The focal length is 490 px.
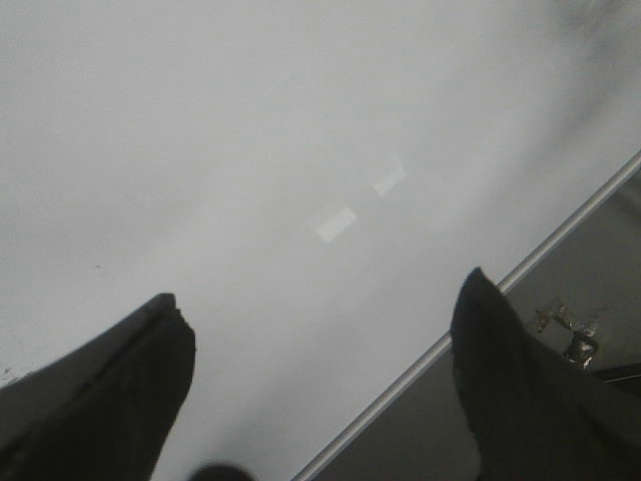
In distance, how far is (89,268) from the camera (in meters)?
0.28

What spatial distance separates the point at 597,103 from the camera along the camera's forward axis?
419 mm

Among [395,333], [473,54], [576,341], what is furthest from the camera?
[576,341]

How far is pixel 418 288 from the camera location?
406 mm

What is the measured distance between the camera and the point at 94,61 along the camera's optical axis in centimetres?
24.1

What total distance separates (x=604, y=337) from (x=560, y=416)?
1173 mm

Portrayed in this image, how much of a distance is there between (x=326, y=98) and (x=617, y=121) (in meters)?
0.29

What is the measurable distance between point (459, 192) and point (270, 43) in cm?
19.2

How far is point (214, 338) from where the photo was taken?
1.095ft

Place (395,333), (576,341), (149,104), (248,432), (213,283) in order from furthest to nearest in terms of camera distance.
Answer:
(576,341) → (395,333) → (248,432) → (213,283) → (149,104)

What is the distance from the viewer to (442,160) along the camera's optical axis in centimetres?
36.6

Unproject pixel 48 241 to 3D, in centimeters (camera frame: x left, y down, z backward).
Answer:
(14.5, 1.2, -26.3)

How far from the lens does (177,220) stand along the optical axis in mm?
291

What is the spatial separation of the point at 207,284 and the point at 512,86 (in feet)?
0.86

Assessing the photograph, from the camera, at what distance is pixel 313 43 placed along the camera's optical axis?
288mm

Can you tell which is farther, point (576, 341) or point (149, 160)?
point (576, 341)

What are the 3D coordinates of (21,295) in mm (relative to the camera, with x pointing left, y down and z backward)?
(162, 42, -268)

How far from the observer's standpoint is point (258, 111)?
0.29 metres

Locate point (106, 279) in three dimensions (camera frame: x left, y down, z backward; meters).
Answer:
(0.124, 0.035, -0.285)

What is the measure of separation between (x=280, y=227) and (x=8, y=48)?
0.17 metres

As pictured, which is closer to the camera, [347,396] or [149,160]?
[149,160]

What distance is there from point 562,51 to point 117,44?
0.32 meters

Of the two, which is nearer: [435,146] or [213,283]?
[213,283]
